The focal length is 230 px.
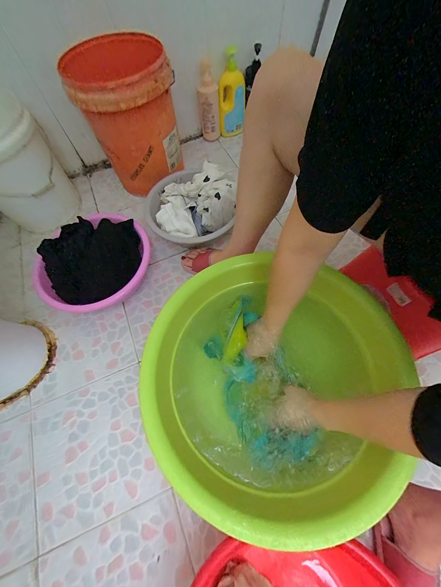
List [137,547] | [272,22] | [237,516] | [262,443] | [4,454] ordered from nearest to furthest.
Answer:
[237,516], [262,443], [137,547], [4,454], [272,22]

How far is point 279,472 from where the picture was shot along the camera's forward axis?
414 millimetres

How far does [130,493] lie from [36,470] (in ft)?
0.76

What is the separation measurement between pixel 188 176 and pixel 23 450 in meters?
0.90

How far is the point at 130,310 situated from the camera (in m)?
0.69

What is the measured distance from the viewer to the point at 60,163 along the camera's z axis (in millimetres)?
902

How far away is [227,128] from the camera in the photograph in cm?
100.1

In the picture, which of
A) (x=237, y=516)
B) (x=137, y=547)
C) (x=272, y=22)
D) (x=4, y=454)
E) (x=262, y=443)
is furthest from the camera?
(x=272, y=22)

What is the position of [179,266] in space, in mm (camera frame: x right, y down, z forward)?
(-138, -92, 772)

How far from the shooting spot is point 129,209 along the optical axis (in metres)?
0.91

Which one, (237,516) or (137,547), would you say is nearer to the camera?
(237,516)

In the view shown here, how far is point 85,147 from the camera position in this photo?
34.24 inches

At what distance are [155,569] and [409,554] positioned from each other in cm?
46.7

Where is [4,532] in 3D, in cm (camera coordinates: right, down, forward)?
(-45.4, 50.3, 48.3)

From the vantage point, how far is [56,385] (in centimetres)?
60.9

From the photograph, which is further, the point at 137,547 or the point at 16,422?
the point at 16,422

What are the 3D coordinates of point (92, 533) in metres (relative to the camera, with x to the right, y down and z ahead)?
(-0.269, 0.503, 0.480)

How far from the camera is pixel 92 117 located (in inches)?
25.67

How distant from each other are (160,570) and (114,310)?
1.933 ft

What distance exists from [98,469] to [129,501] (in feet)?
0.33

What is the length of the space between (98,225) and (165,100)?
423 mm

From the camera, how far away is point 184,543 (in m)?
0.47
